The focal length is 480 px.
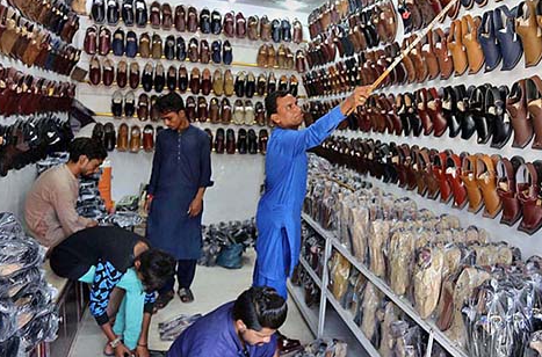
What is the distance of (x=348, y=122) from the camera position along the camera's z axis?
4.80 metres

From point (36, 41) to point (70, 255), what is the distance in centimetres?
215

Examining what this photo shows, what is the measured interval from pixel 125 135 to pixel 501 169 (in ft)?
17.5

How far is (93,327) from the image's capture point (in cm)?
419

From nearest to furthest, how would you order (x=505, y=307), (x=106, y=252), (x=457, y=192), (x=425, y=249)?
(x=505, y=307), (x=425, y=249), (x=457, y=192), (x=106, y=252)

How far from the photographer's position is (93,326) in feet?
13.8

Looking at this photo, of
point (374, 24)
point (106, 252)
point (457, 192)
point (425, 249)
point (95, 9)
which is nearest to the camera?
point (425, 249)

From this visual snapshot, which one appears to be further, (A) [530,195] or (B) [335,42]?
(B) [335,42]

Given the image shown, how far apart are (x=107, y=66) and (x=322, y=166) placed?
3.20 meters

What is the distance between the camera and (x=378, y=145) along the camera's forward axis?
160 inches

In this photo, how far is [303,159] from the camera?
3077mm

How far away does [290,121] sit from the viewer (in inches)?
121

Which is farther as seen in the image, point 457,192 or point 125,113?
point 125,113

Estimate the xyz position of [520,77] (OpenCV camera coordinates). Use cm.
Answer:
(130, -53, 234)

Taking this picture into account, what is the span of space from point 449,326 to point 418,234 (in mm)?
606

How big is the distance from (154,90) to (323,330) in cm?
432

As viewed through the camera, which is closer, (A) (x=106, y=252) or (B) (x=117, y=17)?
(A) (x=106, y=252)

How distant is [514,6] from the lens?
240 cm

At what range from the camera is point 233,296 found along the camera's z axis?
4.85 m

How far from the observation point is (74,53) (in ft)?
19.3

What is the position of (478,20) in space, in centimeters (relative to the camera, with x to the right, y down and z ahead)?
(121, -92, 266)

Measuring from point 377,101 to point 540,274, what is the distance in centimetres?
237

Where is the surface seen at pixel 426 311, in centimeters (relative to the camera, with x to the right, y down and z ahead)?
(70, 60, 209)
